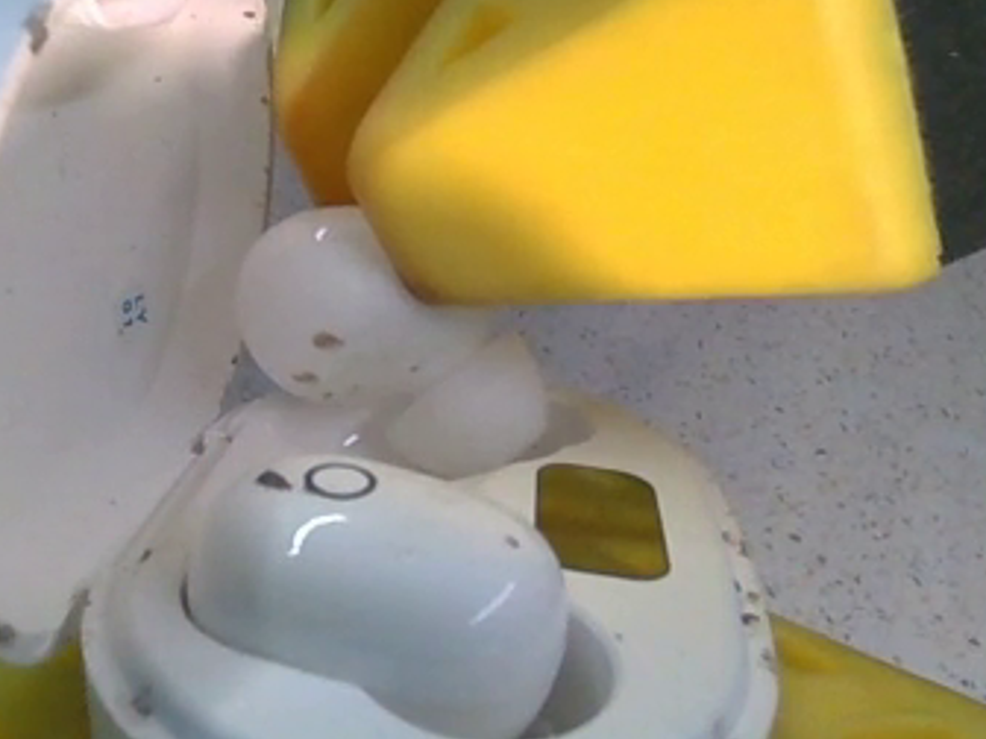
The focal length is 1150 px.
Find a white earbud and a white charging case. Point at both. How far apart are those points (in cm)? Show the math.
White earbud: at (365, 573), depth ≈ 5.7 cm
White charging case: at (30, 200), depth ≈ 5.5 cm
Offset in the image plane ≈ 2.4 cm
Depth offset = 5.7 - 5.5 = 0.2 cm
Distance = √(offset in the image plane² + depth offset²) = √(2.4² + 0.2²) = 2.4 cm
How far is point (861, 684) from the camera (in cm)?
7.2
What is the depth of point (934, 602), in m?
0.35
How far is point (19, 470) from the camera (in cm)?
5.8
